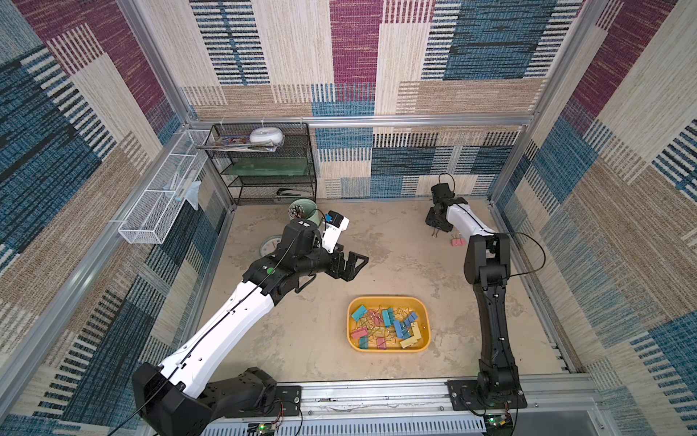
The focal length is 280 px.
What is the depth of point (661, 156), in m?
0.583
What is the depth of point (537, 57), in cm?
82.8
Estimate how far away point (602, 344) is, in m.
0.742
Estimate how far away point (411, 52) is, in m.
0.804
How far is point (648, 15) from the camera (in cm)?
60.5
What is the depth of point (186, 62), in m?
0.813
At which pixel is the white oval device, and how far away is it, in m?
(263, 135), 0.905 m
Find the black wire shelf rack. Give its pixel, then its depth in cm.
(260, 164), 100.2 cm
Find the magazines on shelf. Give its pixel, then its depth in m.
(222, 142), 0.927 m
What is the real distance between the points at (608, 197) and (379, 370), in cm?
76.8
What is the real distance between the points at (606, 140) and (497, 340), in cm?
58.3
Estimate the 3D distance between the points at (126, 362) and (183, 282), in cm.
27.4
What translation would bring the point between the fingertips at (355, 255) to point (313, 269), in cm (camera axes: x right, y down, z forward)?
-9.2, 1.9, -11.8
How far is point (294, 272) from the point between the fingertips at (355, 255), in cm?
21.8
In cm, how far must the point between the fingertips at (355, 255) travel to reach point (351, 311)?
24.4
